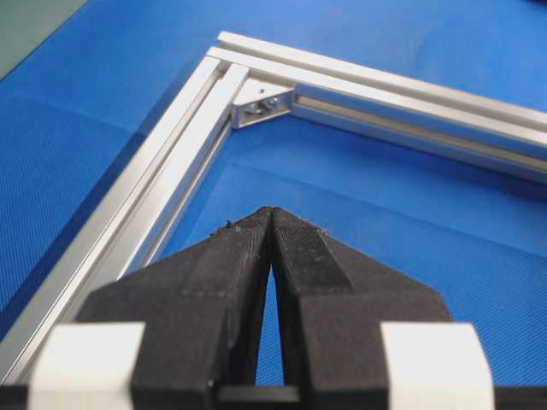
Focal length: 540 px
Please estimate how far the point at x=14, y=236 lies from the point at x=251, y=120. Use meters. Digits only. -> 0.146
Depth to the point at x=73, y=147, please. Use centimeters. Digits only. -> 31.3
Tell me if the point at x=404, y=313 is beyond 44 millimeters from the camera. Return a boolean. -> True
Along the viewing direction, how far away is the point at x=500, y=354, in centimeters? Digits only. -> 24.6
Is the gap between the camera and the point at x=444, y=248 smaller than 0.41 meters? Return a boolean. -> True
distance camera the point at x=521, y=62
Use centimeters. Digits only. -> 40.0
